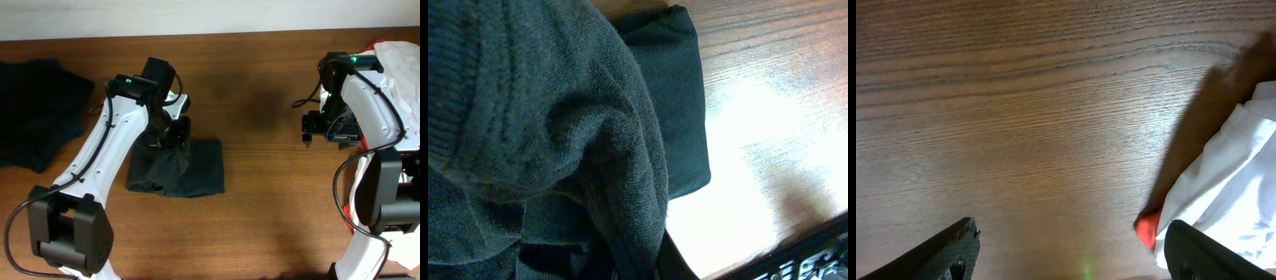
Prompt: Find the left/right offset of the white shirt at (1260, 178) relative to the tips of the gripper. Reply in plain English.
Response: Probably 12.9 cm right.

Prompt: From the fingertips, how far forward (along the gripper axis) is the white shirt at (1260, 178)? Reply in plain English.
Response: Close to 7.3 cm.

